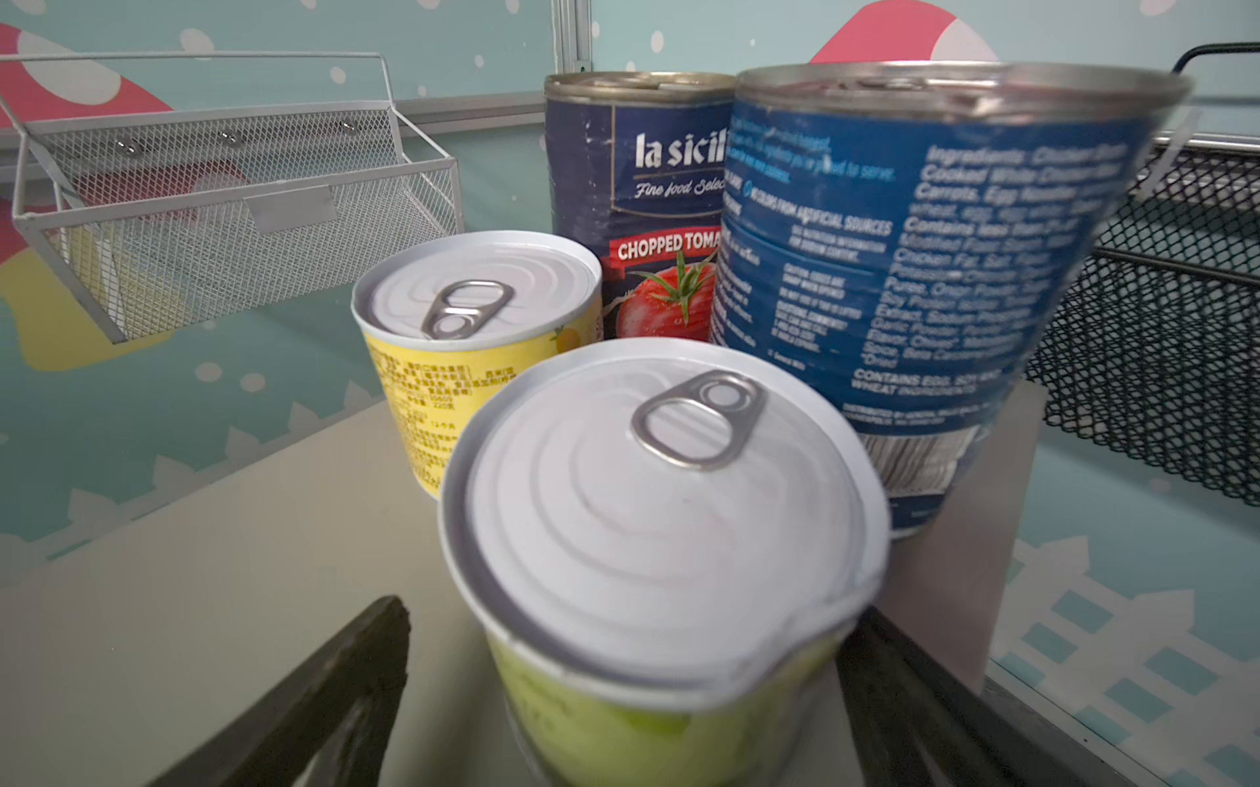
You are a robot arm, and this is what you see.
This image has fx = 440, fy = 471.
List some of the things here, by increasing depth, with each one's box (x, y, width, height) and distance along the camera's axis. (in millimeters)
- chopped tomato can: [439, 338, 451, 449], 67 mm
- blue soup can: [711, 62, 479, 475], 90 mm
- yellow tin can: [352, 231, 249, 266], 120 mm
- blue soup can: [544, 72, 191, 268], 136 mm
- white wire basket: [0, 52, 464, 291], 268 mm

